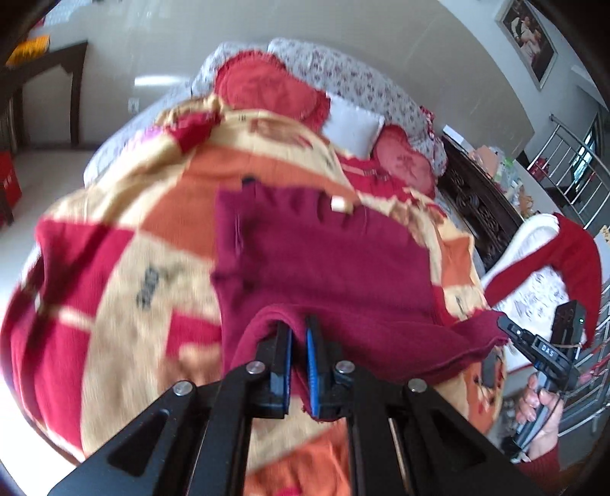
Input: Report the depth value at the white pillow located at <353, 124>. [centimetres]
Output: roughly 79.3 centimetres
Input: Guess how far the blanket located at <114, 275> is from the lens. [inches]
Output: roughly 7.9 inches
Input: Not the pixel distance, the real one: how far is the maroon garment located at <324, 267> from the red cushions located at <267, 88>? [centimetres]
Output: roughly 70.9 centimetres
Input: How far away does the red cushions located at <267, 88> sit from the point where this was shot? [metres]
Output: roughly 0.656 metres
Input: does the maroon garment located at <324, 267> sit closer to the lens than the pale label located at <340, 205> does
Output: yes
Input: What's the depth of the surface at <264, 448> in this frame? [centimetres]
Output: roughly 17.1 centimetres
